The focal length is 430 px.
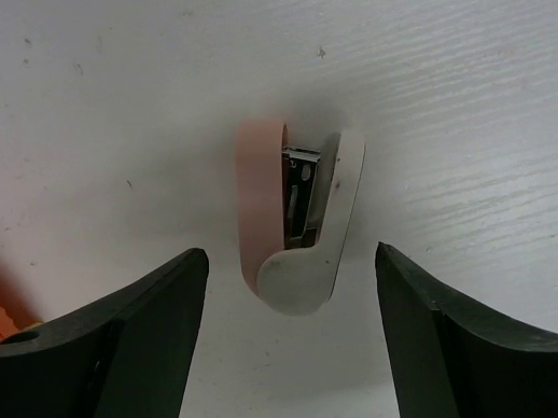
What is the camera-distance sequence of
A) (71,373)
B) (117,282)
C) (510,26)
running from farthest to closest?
(117,282) > (510,26) > (71,373)

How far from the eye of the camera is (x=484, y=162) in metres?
0.149

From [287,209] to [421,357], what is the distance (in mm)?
67

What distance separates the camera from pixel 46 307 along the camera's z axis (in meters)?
0.193

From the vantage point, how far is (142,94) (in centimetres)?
15.3

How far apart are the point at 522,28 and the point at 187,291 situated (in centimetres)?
13.4

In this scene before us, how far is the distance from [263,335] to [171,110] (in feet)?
0.334

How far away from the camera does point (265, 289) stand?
0.483ft

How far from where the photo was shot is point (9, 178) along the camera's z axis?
0.559 ft

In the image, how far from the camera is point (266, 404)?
20.3cm

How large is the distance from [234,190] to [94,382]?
9.8 cm

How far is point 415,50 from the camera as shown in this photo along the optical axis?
0.452 feet

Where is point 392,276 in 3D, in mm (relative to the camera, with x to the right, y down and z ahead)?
(32, 19, 117)

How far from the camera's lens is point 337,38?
139 mm

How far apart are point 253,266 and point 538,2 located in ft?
0.417

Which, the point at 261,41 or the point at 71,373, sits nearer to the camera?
the point at 71,373

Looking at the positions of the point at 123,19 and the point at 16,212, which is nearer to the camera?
the point at 123,19

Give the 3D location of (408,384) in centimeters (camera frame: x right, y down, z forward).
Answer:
(3.1, 4.2, 10.1)

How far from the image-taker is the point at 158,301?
0.102 meters

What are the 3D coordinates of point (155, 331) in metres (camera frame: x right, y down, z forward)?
(-0.028, 0.028, 0.100)

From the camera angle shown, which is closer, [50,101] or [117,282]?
[50,101]

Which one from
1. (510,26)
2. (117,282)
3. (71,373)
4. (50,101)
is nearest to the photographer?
(71,373)

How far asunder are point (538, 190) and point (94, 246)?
175 mm
